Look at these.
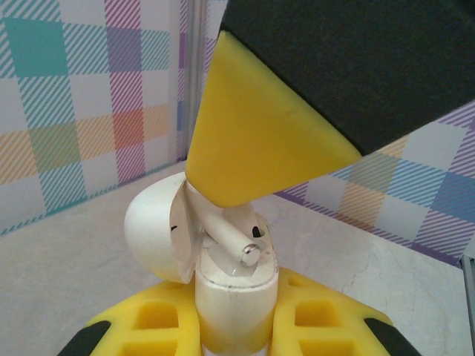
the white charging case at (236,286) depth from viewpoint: 0.061 metres
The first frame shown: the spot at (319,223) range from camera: 0.649 metres
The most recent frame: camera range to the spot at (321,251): 0.565 metres
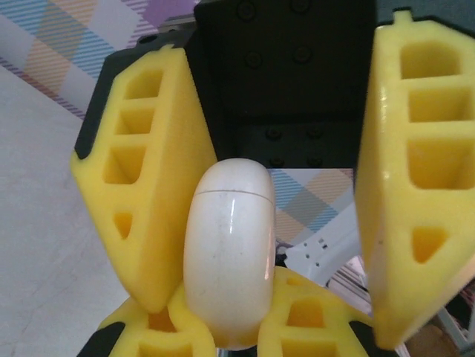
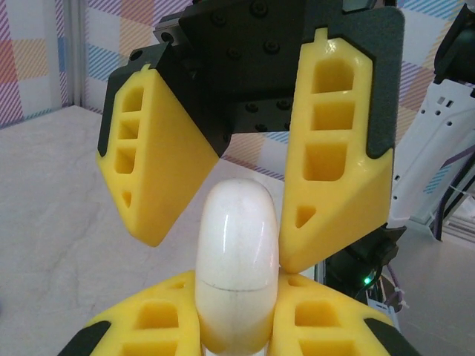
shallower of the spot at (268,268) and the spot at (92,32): The spot at (268,268)
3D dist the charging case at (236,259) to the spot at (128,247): 0.427 metres
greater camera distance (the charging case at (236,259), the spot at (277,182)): The spot at (277,182)
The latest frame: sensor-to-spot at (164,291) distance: 0.073 metres
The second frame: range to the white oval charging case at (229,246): 0.064 metres
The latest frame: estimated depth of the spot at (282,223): 0.076 metres
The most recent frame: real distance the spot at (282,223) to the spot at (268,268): 0.015 metres
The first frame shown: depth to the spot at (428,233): 0.628 metres
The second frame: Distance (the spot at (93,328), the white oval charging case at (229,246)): 0.370 metres
